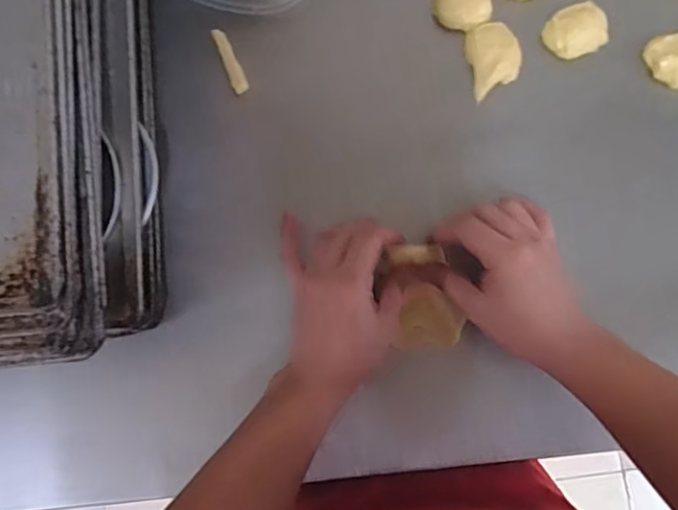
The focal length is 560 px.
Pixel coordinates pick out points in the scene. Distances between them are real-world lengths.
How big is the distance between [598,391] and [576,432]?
101 mm

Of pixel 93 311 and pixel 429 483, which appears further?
pixel 429 483

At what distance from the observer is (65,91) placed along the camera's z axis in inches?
14.14

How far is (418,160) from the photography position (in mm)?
536

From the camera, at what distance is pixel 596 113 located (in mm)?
527

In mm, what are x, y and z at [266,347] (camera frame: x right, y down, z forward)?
(-65, 83, 500)

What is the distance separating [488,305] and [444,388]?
0.106 metres

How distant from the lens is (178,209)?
20.36 inches

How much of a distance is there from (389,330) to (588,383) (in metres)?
0.149

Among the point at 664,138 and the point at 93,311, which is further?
the point at 664,138

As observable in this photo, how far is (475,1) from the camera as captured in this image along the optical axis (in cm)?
53.5

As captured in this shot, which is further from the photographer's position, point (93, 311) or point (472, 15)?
point (472, 15)

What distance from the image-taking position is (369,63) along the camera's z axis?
548 millimetres

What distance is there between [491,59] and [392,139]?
0.114m

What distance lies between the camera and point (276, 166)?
0.531 m

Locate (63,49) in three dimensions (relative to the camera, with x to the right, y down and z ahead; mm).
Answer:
(-180, -134, 365)

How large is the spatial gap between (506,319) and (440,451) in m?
0.145

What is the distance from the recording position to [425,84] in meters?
0.545

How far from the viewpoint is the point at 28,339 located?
1.112ft

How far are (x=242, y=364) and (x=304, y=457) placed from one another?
0.130 m

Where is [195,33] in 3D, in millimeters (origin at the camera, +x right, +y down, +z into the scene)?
(-138, -213, 538)
